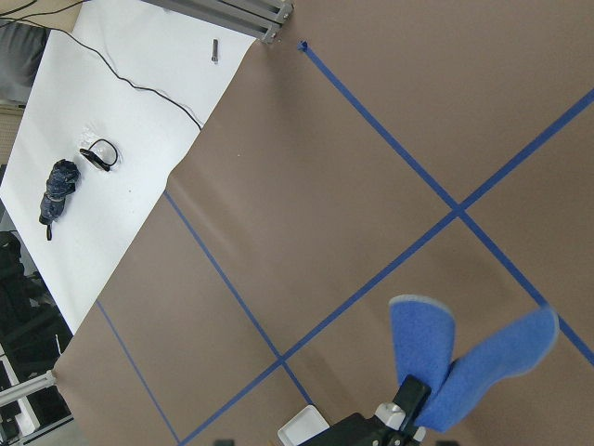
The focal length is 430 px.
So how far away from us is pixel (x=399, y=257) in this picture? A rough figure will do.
Roughly 60 cm

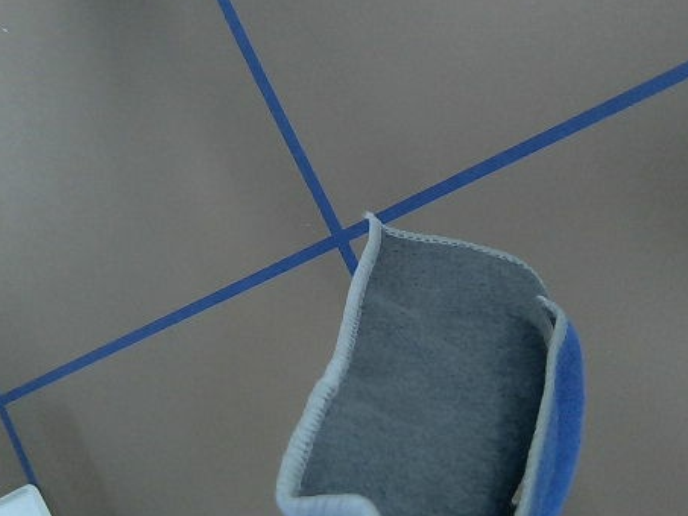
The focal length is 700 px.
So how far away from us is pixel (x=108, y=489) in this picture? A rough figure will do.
Roughly 66 cm

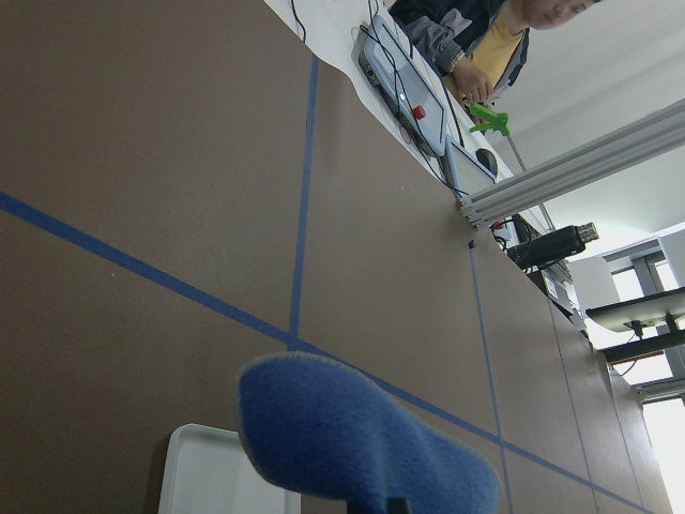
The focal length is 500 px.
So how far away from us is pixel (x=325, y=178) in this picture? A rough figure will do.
Roughly 55 cm

